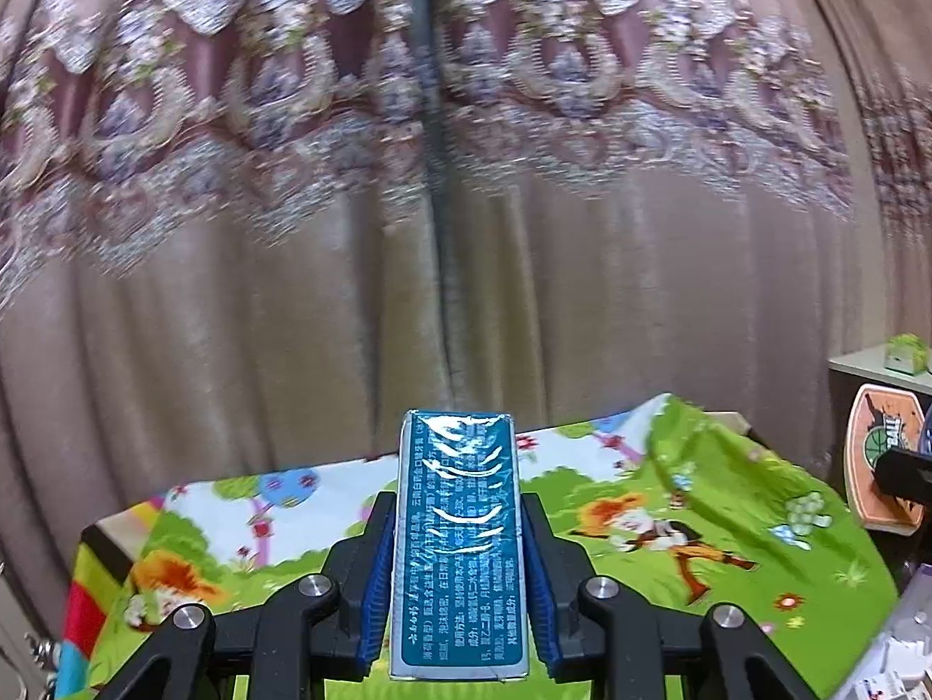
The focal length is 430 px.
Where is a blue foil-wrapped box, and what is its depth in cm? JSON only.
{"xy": [457, 538], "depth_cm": 10.2}
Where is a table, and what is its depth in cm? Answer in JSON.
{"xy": [729, 489], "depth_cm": 49.5}
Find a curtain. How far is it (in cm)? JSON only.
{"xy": [323, 258], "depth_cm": 59.3}
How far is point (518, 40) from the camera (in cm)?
60.2
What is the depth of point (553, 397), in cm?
76.3
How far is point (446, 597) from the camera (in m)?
0.093
